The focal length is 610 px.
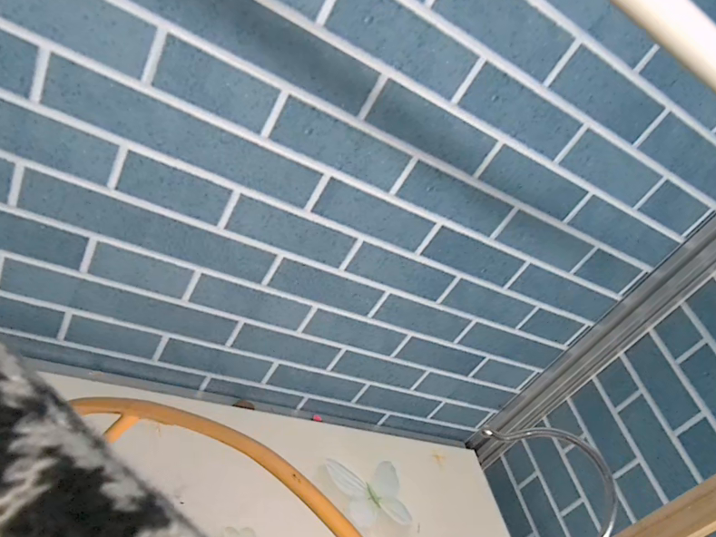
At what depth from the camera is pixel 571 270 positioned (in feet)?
2.316

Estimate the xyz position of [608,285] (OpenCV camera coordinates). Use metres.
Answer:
(0.283, 0.025, 0.736)

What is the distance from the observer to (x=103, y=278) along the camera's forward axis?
0.516 m

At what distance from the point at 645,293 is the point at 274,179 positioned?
1.501 feet

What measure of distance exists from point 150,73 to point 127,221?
0.382ft

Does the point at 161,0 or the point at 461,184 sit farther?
the point at 461,184

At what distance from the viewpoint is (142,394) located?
1.887ft

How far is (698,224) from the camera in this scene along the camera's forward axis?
70.6 centimetres

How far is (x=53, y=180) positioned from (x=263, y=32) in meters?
0.179

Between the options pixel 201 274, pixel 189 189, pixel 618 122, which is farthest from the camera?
pixel 618 122

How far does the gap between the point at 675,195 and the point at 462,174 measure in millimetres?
246

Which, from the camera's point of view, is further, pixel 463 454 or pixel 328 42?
pixel 463 454

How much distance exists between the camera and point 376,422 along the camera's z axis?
78.3 cm

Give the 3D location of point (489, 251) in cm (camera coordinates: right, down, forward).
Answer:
(13.1, -1.0, 65.1)

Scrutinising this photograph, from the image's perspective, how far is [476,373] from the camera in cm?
77.8

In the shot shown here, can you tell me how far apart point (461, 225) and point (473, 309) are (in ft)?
0.403

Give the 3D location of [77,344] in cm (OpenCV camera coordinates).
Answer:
(-26.5, 6.7, 55.2)

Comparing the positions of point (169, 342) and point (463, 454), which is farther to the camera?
point (463, 454)

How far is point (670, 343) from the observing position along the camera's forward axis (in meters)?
0.694

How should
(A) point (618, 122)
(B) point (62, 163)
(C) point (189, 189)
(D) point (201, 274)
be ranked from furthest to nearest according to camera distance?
(A) point (618, 122), (D) point (201, 274), (C) point (189, 189), (B) point (62, 163)

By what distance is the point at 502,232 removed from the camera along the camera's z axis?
639 millimetres

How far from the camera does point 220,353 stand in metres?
0.627

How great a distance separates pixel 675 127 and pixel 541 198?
125 mm
